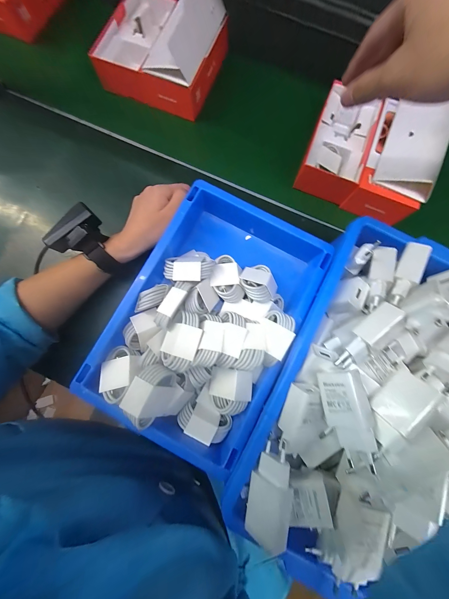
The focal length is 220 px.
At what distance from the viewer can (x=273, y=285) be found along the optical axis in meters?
0.305

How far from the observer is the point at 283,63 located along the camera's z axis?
412mm

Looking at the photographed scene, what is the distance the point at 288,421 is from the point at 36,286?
33.9cm

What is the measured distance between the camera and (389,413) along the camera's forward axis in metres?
0.202

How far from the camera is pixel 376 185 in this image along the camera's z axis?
318mm

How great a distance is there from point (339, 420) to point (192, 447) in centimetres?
16.7

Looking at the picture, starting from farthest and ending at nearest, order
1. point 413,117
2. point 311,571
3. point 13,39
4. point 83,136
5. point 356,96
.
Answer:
point 13,39
point 83,136
point 413,117
point 311,571
point 356,96

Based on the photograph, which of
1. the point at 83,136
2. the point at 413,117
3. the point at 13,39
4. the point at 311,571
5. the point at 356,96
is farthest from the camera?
the point at 13,39

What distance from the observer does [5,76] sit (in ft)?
1.402

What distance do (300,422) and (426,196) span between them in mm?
349

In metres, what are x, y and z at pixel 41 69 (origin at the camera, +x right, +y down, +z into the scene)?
(-0.368, -0.461, 0.416)

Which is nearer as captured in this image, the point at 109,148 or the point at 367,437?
the point at 367,437

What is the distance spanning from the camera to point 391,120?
336mm

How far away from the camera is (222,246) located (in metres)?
0.353

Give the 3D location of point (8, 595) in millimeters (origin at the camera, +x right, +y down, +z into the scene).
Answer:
(-98, 133, 106)

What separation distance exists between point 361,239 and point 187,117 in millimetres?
384

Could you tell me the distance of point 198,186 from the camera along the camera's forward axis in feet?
0.960

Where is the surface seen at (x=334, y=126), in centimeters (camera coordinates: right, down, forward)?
(19.0, -30.1, 36.8)

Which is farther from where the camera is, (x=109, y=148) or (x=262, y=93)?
(x=262, y=93)

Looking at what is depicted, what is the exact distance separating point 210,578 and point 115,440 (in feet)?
0.559

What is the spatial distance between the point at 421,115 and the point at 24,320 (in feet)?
2.014

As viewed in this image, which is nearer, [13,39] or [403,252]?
[403,252]

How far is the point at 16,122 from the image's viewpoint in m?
0.377
